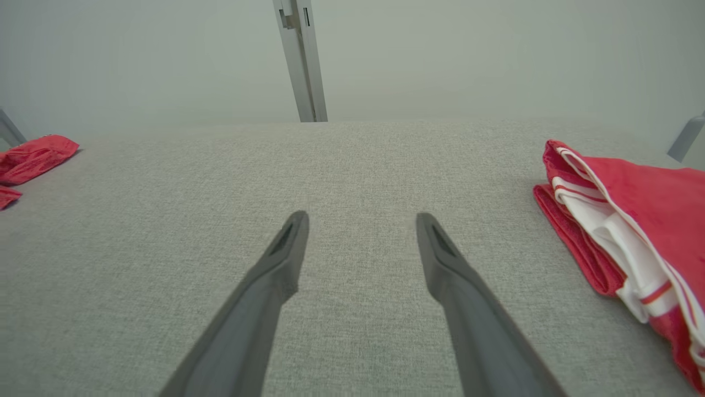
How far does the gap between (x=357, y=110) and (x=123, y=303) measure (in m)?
0.626

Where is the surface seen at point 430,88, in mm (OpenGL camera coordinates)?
(192, 264, -660)

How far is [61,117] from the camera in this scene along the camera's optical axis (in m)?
0.794

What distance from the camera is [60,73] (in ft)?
2.324

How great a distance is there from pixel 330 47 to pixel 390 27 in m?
0.141

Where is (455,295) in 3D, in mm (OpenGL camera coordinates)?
(28, -27, -73)

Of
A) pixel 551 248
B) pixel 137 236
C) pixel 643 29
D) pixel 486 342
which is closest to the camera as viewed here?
pixel 486 342

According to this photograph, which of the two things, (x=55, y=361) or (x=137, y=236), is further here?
(x=137, y=236)

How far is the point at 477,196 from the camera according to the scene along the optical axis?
0.244m

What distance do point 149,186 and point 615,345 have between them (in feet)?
1.367

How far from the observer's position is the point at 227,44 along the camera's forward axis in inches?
25.04

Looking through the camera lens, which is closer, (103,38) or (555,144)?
(555,144)

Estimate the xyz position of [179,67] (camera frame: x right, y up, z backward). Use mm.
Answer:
(-437, 328, -678)

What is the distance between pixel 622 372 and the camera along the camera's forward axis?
134 mm

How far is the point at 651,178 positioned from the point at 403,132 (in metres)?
0.243

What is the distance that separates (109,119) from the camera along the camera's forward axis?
2.576 feet

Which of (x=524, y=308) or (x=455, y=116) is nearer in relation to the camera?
(x=524, y=308)

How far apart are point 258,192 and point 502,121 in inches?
13.73

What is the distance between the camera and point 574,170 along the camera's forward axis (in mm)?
208

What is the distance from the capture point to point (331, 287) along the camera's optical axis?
0.609 feet

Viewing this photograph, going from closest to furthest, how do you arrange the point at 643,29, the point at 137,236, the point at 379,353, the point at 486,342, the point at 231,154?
the point at 486,342 < the point at 379,353 < the point at 137,236 < the point at 231,154 < the point at 643,29

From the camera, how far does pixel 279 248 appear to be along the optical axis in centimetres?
8.9

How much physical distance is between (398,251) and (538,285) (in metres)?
0.093
